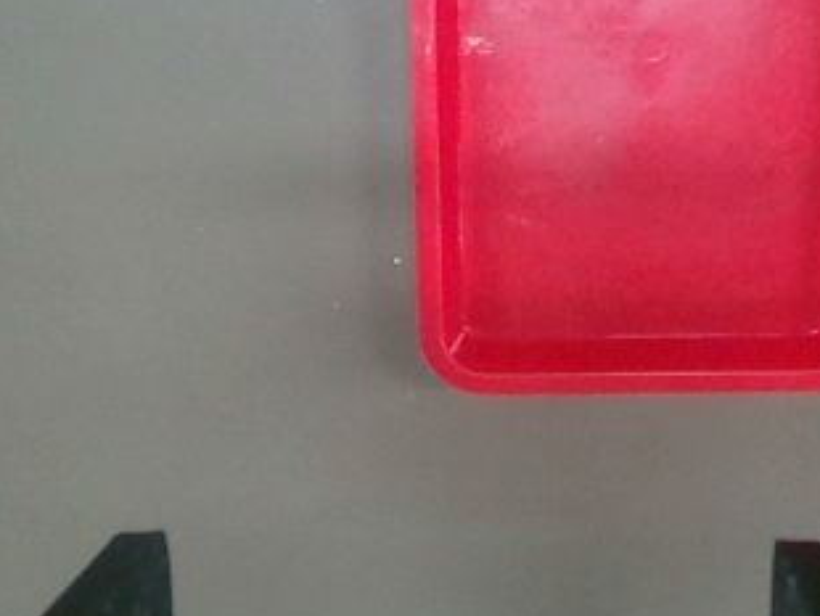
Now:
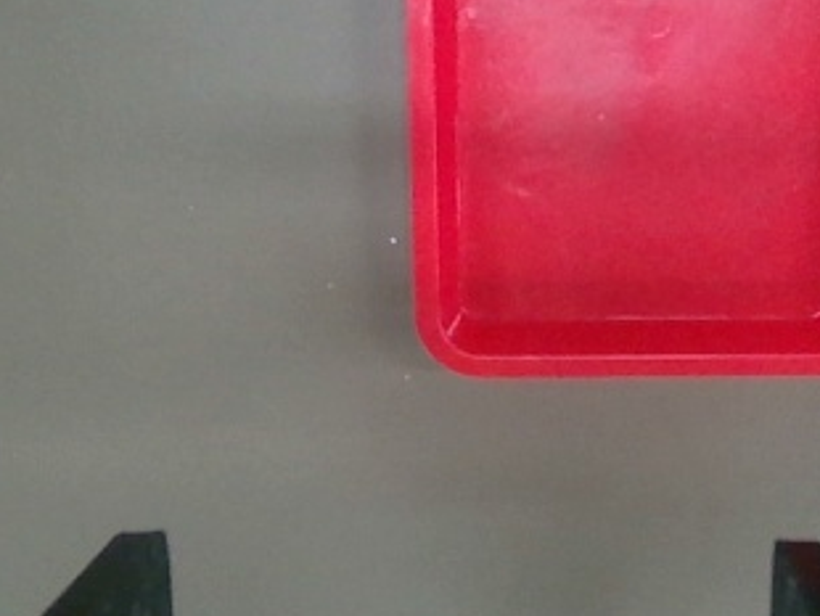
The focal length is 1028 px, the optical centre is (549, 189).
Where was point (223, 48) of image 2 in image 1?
[232, 74]
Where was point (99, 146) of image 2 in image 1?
[110, 170]
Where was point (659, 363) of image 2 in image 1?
[659, 380]
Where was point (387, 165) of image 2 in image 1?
[391, 187]
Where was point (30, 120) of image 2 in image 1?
[44, 145]
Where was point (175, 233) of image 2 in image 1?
[185, 255]
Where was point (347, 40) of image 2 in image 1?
[353, 66]
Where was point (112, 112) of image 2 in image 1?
[124, 137]
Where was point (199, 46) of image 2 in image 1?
[209, 72]
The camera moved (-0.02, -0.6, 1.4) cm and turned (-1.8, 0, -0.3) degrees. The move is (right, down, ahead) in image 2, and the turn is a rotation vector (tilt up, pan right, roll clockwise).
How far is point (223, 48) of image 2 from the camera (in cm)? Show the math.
Same point in image 1: (232, 74)
Lens distortion: small
Without the rotation = (232, 74) rotated by (1.8, 0, 0.3) degrees = (231, 40)
Parallax in x = 231 - 223 = 8 px, too small to triangulate
Depth ~ 55.6 cm
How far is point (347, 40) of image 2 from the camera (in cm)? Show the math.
Same point in image 1: (353, 66)
Lens distortion: small
Without the rotation = (353, 66) rotated by (1.8, 0, 0.3) degrees = (353, 32)
Parallax in y = 32 - 40 = -8 px, too small to triangulate
Depth ~ 55.6 cm
